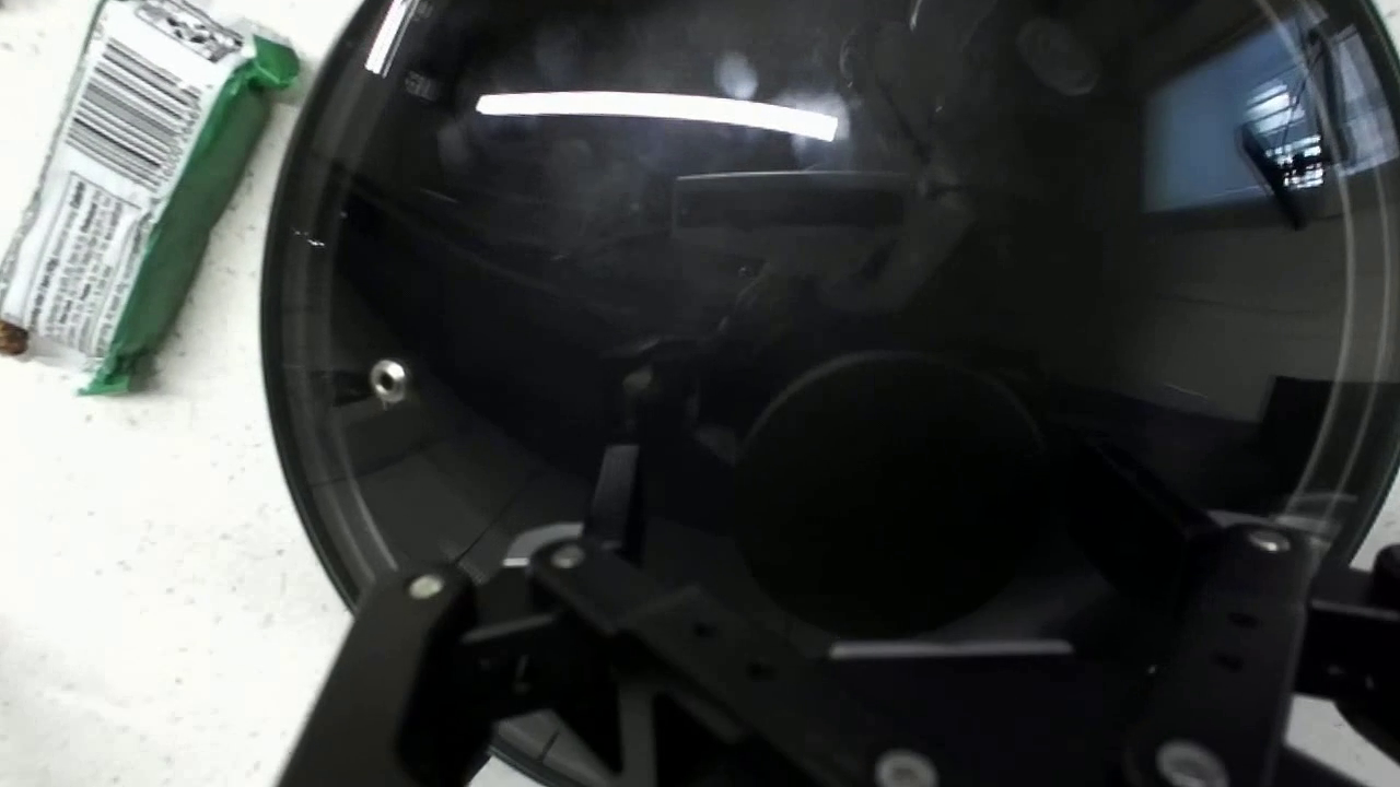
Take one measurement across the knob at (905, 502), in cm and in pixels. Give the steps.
Real size ≈ 5.5 cm
Edge pixels: (743, 452), (1021, 538)
Size in the image = √((1021 − 743)² + (538 − 452)²) = 291 px
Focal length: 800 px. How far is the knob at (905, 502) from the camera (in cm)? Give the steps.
Depth = focal length × real size / size in the image = 800 × 5.5 / 291 = 15.1 cm
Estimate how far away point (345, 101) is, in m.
0.196
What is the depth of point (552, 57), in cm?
21.8
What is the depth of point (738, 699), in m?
0.080
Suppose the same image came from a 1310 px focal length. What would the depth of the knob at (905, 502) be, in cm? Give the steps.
Depth = focal length × real size / size in the image = 1310 × 5.5 / 291 = 24.8 cm
